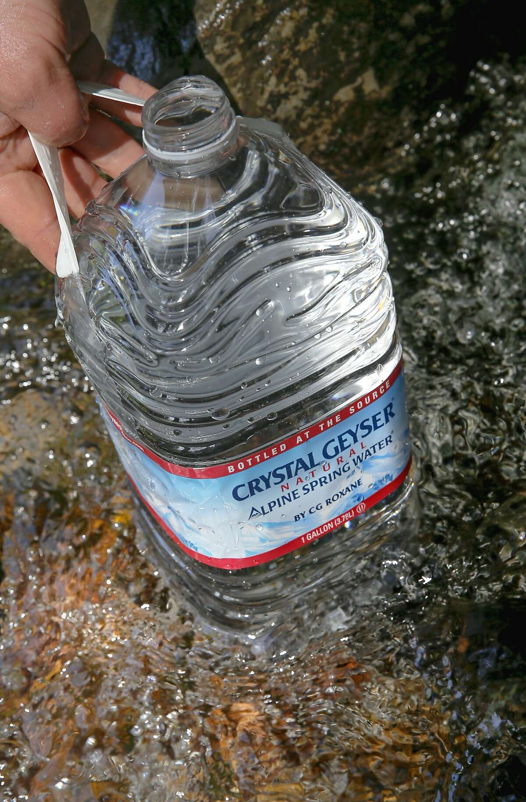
Question: Is pixel column 503, row 14 more in the foreground than the bottle neck?
(A) No
(B) Yes
Answer: (A) No

Question: Of the white plastic strap and pixel column 408, row 230, which one is farther from the camera?
(A) the white plastic strap
(B) pixel column 408, row 230
Answer: (B) pixel column 408, row 230

Question: Please report the distance between the lens and the plastic water bottle located at column 241, row 357.
(A) 74.1 centimeters
(B) 105.4 centimeters
(C) 52.2 centimeters
Answer: (C) 52.2 centimeters

Question: distance camera pixel column 173, row 315
(A) 29.8 centimeters
(B) 9.5 centimeters
(C) 52.8 centimeters
(D) 16.9 centimeters
Answer: (C) 52.8 centimeters

Question: How much distance separates the camera from the blue label located at column 278, row 481?
(A) 107.0 centimeters
(B) 52.3 centimeters
(C) 12.5 centimeters
(D) 25.6 centimeters
Answer: (B) 52.3 centimeters

Question: Please report the distance between the lens and pixel column 126, row 358.
(A) 26.2 centimeters
(B) 54.1 centimeters
(C) 111.8 centimeters
(D) 12.6 centimeters
Answer: (B) 54.1 centimeters

Question: How far off is the bottle neck located at column 189, row 126 from the white plastic strap located at column 58, row 177?
(A) 4.5 centimeters
(B) 8.5 centimeters
(C) 15.8 centimeters
Answer: (B) 8.5 centimeters

